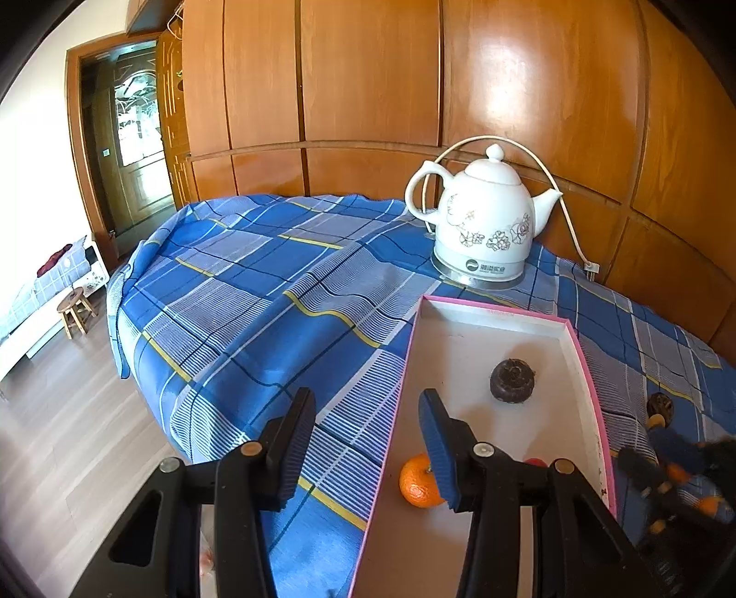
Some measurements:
[request] Pick the nearer of the pink-rimmed white tray near (549,414) and the orange mandarin near (418,481).
[reply] The orange mandarin.
[request] How far off is point (361,311) from whoever took this picture?
[reply] 32.7 cm.
[request] Which is nearer to the camera, would you say: the white electric kettle near (483,226) or point (341,364)?
[reply] Point (341,364).
[request] Find the real distance, not the image one, between the white electric kettle near (483,226) and the orange mandarin near (418,481).
[reply] 30.5 cm.
[request] If you stretched a string from the dark round fruit near (512,381) straight to the pink-rimmed white tray near (549,414), how long would it be?
[reply] 5.6 cm.
[request] farther from camera: point (147,360) than the dark round fruit near (512,381)?
[reply] Yes.
[request] Less than 100 cm from the camera: is that where point (254,208) is?
[reply] Yes.
